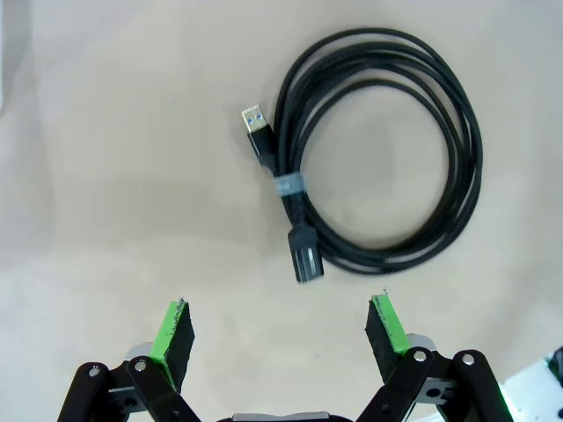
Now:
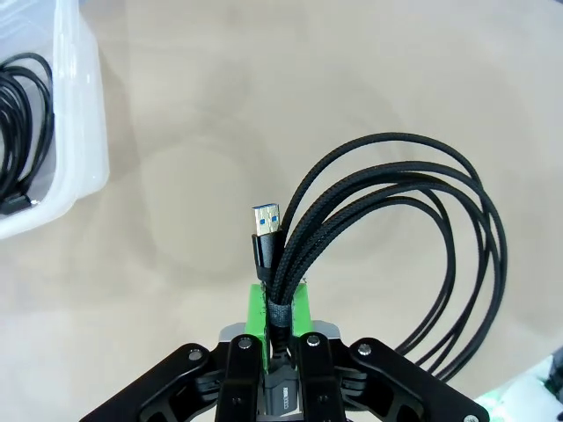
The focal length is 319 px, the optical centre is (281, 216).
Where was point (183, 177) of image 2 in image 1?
[83, 94]
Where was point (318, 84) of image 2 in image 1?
out of view
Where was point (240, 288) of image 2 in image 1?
[164, 250]
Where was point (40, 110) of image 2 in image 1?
out of view
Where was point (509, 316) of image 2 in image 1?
[535, 296]
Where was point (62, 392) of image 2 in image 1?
out of view
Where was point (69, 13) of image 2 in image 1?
out of view
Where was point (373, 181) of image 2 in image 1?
moved
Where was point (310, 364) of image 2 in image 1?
on the gripper
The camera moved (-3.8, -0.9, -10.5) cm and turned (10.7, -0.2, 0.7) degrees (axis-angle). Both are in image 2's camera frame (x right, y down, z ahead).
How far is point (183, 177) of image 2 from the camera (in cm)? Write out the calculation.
Match in image 1: (83, 94)
Lens distortion: too large to triangulate
Depth ≈ 28.6 cm
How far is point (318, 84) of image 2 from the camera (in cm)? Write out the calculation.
Match in image 1: out of view, so can't triangulate
Depth ≈ 29.1 cm
